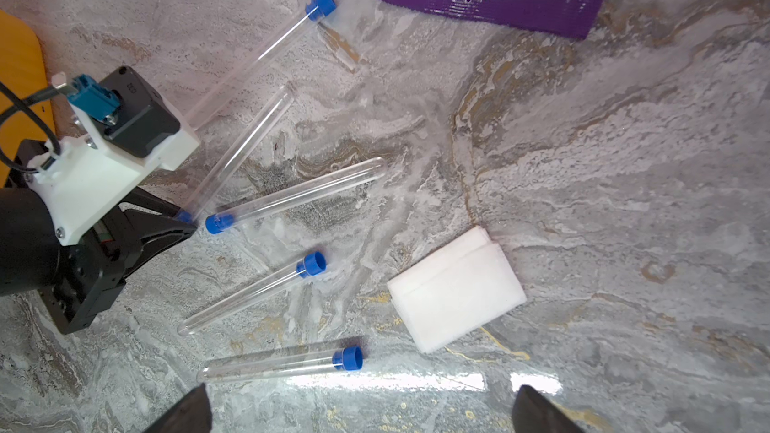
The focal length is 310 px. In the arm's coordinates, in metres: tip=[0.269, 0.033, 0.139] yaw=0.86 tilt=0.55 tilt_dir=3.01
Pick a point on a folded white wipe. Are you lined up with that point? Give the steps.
Folded white wipe: at (454, 292)
Where the gripper would land: (415, 306)
Error right in the image ~ 0.026 m
Error up in the image ~ 0.012 m
Image right, in the arm's axes = (cos(yaw), sin(yaw)) = (cos(0.86), sin(0.86)) = (0.652, 0.758)
Image up, in the arm's axes = (-sin(yaw), cos(yaw)) = (-0.758, 0.652)
Move = error right * image right + error up * image up = 0.026 * (0.652, 0.758) + 0.012 * (-0.758, 0.652) = (0.008, 0.028) m
Target = tip + move = (0.269, 0.033) + (0.008, 0.028) = (0.277, 0.061) m
Length of the move = sqrt(0.008**2 + 0.028**2) = 0.029 m
Lined up (within 0.02 m)? 0.029 >= 0.02, so no
